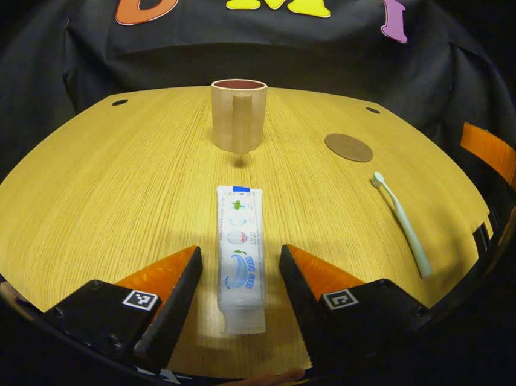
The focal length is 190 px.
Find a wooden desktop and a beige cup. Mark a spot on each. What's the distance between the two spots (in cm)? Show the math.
Wooden desktop: pixel (100, 193), depth ≈ 18.7 cm
Beige cup: pixel (239, 114), depth ≈ 19.8 cm
Difference across the image ≈ 19.7 cm
Depth difference = 19.8 − 18.7 = 1.1 cm
Total distance = √(difference across the image² + depth difference²) = √(19.7² + 1.1²) = 19.7 cm
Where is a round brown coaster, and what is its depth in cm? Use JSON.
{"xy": [348, 147], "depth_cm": 30.3}
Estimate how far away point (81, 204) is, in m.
0.169
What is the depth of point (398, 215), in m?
0.172
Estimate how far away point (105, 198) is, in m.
0.183
